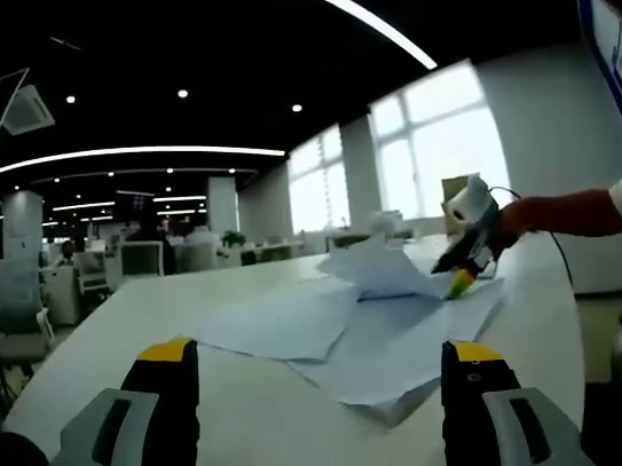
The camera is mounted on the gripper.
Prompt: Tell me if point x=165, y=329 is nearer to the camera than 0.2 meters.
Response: No

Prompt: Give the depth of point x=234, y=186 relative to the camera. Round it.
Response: 5.8 meters

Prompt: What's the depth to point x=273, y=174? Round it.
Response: 5.6 meters

